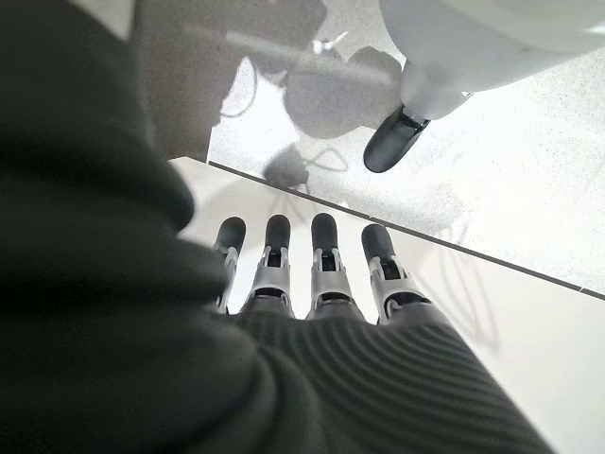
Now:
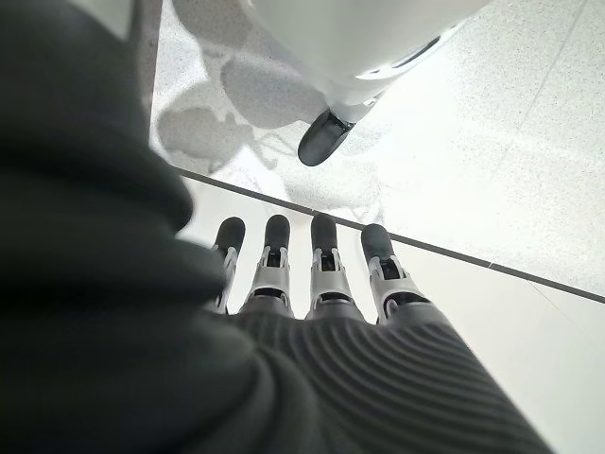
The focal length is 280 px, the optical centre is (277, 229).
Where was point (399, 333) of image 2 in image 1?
on the gripper
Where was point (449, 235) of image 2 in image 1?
[533, 253]
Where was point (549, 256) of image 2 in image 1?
out of view
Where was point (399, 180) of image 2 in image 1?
[474, 186]
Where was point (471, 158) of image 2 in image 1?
[563, 164]
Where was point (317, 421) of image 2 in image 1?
on the gripper
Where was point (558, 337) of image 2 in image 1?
out of view
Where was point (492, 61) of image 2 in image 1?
[588, 57]
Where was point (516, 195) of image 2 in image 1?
out of view
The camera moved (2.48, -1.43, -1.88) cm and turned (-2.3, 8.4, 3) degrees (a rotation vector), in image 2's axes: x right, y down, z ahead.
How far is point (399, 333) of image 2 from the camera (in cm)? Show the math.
Same point in image 1: it moves with the camera, so can't triangulate
Depth by eye ≈ 7.1 cm
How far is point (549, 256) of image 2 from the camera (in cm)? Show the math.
Same point in image 1: out of view, so can't triangulate
Depth by eye ≈ 54.9 cm
